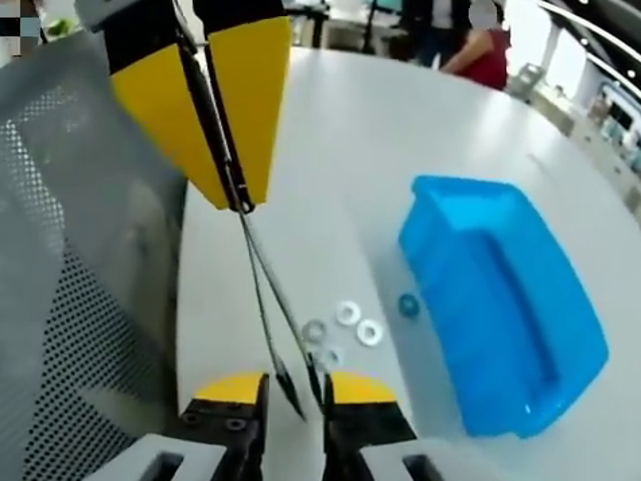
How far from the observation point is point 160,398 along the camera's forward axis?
143 millimetres

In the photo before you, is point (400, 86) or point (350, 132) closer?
point (350, 132)

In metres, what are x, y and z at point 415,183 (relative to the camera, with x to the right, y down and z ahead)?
(0.062, -0.036, 0.177)

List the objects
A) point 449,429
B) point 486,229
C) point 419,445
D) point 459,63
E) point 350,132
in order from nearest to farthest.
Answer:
point 419,445
point 449,429
point 486,229
point 350,132
point 459,63

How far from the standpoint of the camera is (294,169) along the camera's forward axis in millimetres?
255

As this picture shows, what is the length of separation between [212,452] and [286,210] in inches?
7.29

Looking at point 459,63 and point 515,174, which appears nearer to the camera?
point 515,174

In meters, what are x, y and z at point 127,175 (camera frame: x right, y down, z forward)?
(-0.140, -0.047, 0.169)

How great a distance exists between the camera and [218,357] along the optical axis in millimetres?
138

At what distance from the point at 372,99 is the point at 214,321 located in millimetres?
408

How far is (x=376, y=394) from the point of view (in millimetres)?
85

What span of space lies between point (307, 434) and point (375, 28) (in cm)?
231.2

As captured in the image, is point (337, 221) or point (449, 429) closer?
point (449, 429)

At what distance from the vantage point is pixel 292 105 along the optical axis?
349 mm

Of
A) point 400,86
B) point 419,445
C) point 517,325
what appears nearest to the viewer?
point 419,445

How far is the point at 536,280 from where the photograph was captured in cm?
18.6

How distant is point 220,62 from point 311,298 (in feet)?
0.465

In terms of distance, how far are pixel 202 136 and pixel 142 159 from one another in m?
0.171

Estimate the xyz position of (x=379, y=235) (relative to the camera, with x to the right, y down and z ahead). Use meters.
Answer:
(0.045, -0.004, 0.219)

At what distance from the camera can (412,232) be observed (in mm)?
196

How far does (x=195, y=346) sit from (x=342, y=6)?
14.203ft

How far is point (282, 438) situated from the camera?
0.383 feet

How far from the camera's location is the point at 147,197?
0.617ft
